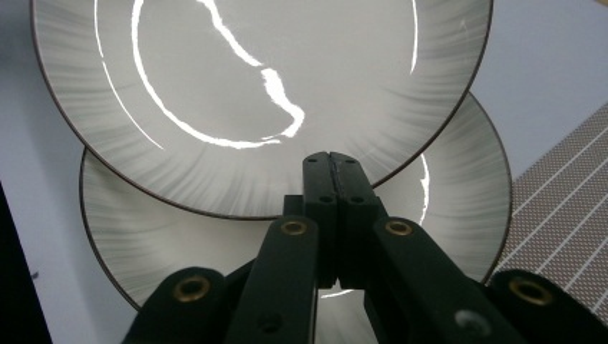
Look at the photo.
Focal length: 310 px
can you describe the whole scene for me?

two round, glossy plates with grey streaks near their dark rims sit on a light surface, one overlapping the other. a black gripper with brass-coloured fittings reaches in from the bottom, and its jaws are shut. part of a brown woven mat with pale stripes shows on the right.

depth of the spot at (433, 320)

It's about 1.8 inches away.

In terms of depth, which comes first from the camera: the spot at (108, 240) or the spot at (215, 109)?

The spot at (108, 240) is closer.

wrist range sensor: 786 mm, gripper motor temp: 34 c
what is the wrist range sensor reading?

786 mm

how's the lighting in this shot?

a bit dim, with bright glare on the glossy surfaces

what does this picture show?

a black robot gripper with its jaws closed is held over two overlapping pale plates with dark rims on a light surface.

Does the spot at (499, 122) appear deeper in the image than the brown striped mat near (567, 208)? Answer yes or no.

Yes

